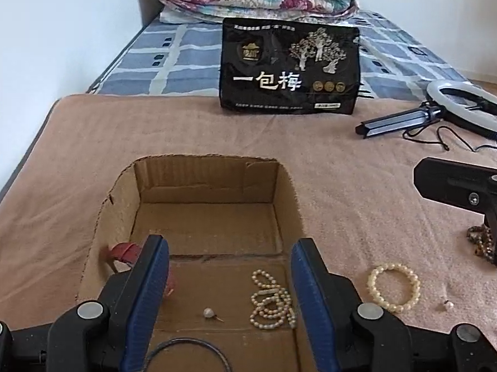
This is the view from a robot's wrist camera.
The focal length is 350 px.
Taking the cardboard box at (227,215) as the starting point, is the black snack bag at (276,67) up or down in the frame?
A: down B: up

B

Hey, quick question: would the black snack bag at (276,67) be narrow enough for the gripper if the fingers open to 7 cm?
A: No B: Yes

A

